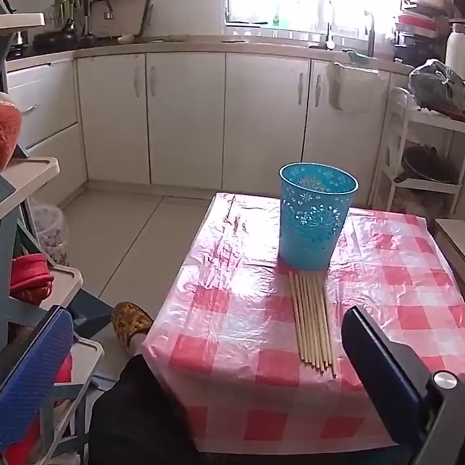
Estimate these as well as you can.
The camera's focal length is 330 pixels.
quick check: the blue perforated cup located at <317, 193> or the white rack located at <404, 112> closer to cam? The blue perforated cup.
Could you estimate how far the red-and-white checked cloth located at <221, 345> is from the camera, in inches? Approx. 16.0 inches.
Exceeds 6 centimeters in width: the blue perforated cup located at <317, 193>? Yep.
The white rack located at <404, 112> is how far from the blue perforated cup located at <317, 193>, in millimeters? Approx. 905 millimeters.
